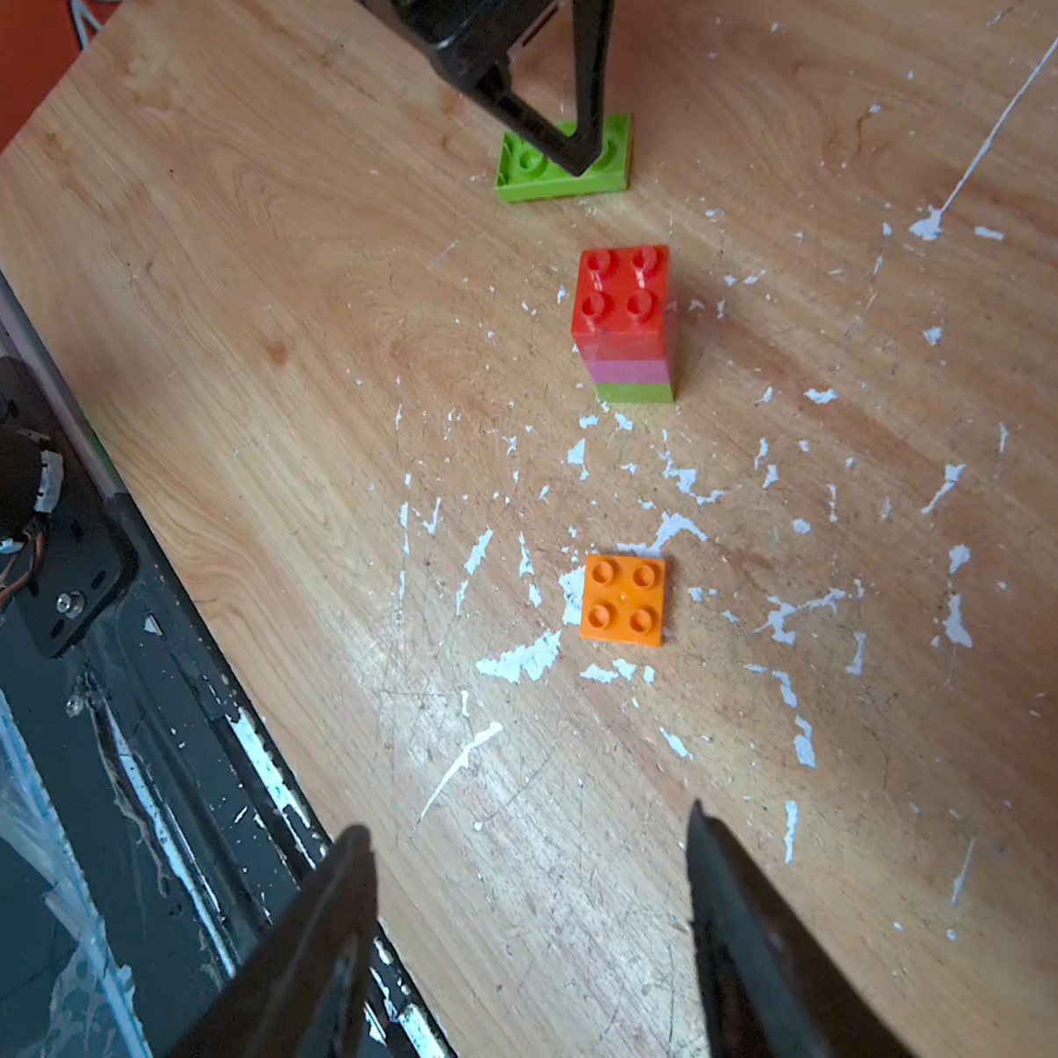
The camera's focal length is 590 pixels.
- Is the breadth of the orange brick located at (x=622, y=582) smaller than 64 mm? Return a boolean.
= true
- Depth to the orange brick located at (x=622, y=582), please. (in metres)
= 0.235
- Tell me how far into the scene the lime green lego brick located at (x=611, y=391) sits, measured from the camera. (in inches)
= 9.8
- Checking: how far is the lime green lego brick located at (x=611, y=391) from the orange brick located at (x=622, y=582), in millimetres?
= 75
